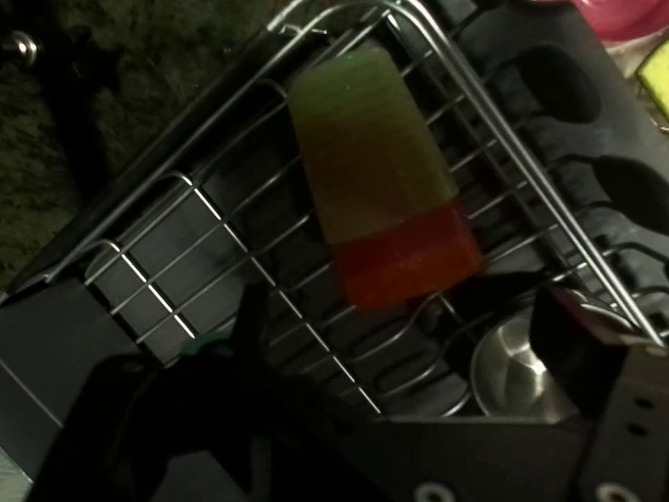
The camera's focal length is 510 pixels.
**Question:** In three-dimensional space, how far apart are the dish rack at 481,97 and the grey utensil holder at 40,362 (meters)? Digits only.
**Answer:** 0.301

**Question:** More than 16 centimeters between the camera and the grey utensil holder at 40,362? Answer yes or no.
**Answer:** Yes

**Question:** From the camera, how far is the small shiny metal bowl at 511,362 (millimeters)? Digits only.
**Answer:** 313

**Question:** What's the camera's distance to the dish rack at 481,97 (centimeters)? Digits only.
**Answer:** 22.5

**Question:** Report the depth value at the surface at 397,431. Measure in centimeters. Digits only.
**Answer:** 8.5

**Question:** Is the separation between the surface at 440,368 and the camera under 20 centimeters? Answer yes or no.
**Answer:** No

